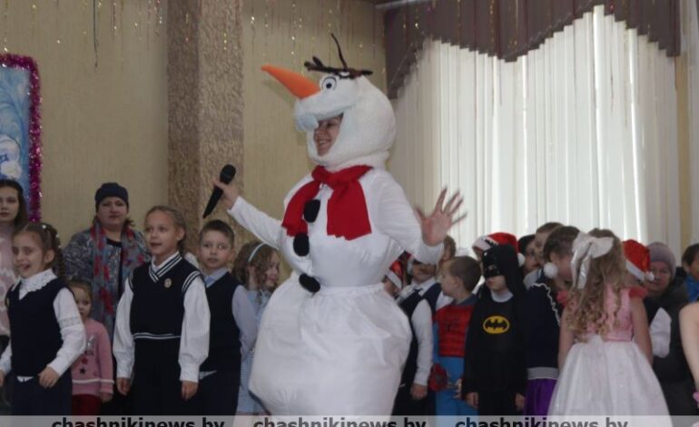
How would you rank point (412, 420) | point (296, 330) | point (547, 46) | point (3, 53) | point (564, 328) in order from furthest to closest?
point (547, 46) > point (3, 53) > point (412, 420) > point (564, 328) > point (296, 330)

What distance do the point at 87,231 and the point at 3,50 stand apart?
4.81ft

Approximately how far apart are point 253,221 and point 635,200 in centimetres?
436

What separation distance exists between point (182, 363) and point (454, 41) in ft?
16.3

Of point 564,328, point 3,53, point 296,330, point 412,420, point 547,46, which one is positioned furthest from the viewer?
point 547,46

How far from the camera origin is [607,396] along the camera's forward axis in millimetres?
4223

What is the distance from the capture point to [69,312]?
438cm

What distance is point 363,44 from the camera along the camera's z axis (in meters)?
9.14

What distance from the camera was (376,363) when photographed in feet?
11.8

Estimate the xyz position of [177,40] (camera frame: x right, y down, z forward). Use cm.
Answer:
(-119, -119, 736)

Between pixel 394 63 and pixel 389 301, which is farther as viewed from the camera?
pixel 394 63

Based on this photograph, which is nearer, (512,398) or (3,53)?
(512,398)

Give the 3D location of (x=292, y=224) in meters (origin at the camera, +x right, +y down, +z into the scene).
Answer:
(-0.21, 0.04, 3.88)

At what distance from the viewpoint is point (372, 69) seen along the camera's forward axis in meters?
9.16

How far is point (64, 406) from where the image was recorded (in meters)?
4.46

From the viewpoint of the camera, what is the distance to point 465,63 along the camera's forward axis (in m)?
8.77

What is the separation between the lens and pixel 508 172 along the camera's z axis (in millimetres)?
8516

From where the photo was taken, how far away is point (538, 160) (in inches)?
327

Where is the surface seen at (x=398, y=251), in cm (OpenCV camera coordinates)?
(18, 14, 386)

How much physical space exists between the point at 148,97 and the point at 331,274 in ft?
13.3

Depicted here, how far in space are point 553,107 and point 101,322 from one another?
4.09 metres

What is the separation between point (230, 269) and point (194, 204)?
0.50 m
